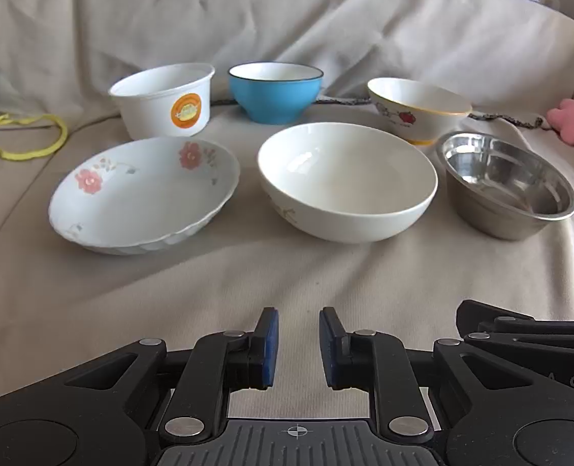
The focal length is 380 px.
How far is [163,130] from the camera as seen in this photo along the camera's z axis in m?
0.451

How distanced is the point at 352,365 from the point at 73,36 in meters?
0.712

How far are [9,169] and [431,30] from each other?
748 mm

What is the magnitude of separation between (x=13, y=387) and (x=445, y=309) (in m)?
0.340

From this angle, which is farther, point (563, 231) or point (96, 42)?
point (96, 42)

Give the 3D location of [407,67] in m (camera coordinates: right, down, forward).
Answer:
(0.214, -0.297, 0.612)

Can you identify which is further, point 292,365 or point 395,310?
point 395,310

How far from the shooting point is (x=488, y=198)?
1.008ft

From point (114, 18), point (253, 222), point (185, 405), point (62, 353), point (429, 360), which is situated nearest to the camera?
point (185, 405)

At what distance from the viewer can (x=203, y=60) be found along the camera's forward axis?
591 mm

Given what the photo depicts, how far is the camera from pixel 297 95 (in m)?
0.491

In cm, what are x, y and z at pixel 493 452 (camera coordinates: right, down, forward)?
(3.4, 3.7, 4.9)

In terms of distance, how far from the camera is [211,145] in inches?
15.40

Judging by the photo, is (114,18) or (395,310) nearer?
(395,310)

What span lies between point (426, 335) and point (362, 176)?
0.180 m

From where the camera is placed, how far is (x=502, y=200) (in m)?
0.397

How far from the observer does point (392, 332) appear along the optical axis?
265mm

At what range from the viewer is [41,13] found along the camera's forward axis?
0.494 metres

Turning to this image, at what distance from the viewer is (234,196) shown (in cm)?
38.2

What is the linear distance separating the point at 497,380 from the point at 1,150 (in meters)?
0.673

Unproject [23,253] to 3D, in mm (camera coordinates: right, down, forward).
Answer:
(-269, 23, 319)

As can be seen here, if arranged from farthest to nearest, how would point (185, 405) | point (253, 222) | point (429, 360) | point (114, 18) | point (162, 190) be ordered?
point (114, 18) → point (162, 190) → point (253, 222) → point (429, 360) → point (185, 405)

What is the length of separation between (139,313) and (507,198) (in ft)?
1.332
